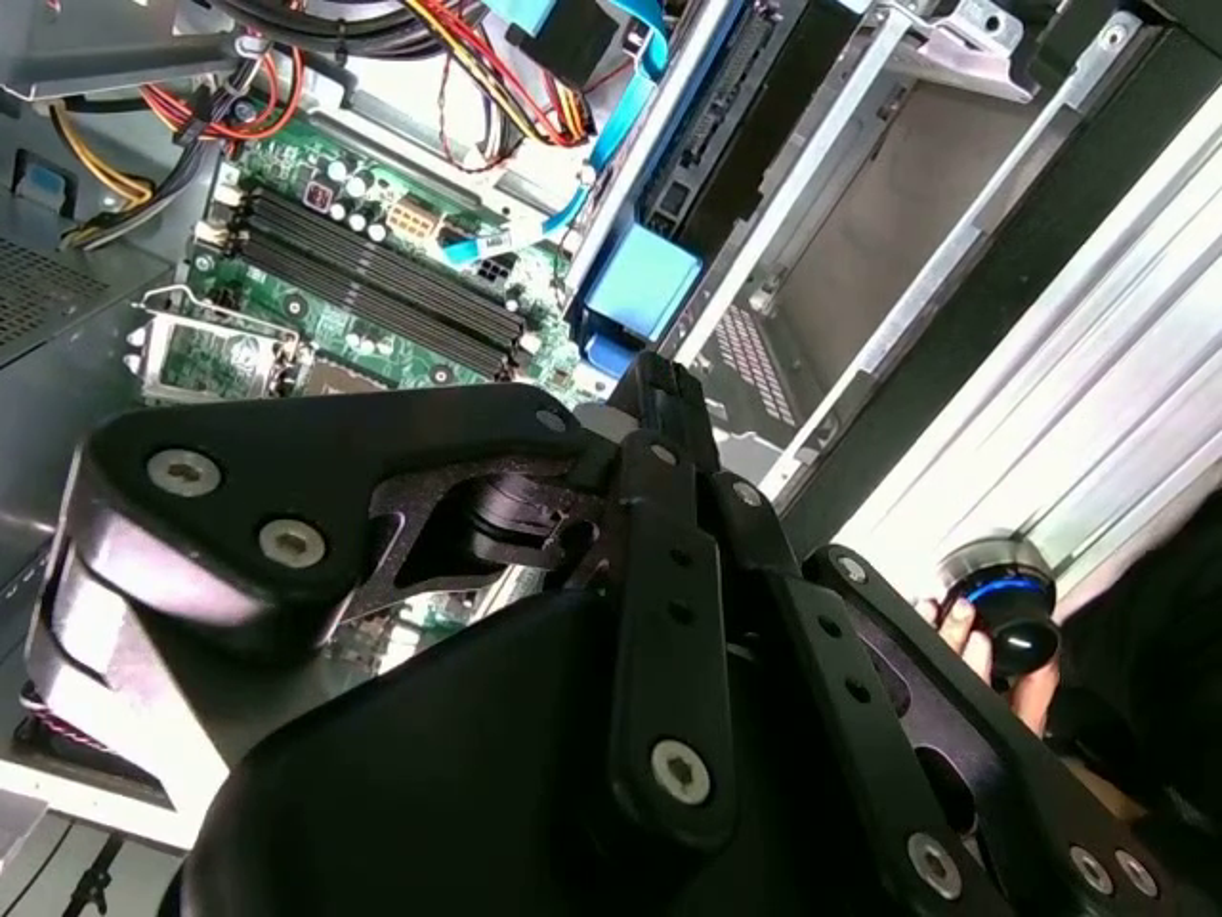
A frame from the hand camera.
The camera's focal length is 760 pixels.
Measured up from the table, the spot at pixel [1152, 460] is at zero centimetres.
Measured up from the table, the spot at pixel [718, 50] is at fourteen centimetres.
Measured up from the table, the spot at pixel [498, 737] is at thirty-one centimetres.
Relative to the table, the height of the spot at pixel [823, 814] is thirty-one centimetres.
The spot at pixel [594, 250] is fourteen centimetres above the table.
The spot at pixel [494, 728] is thirty-one centimetres above the table.
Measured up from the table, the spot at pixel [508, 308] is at two centimetres.
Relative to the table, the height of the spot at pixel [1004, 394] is zero centimetres.
